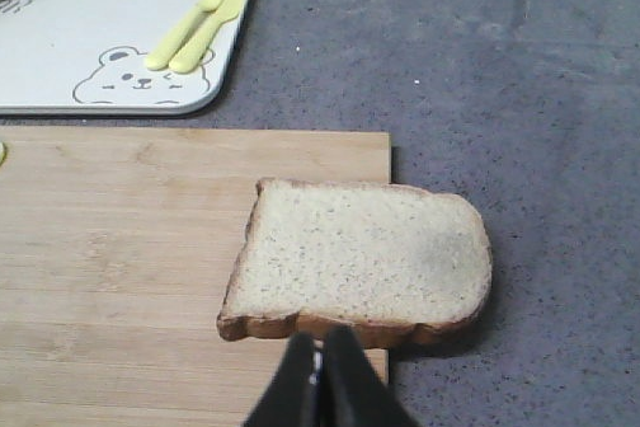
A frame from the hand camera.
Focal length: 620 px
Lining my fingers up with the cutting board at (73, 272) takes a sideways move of 14.7 cm left.
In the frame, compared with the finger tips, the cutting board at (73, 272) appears higher.
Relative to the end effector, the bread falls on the right.
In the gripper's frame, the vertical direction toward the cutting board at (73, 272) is down.
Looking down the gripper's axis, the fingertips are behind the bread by 20.8 cm.
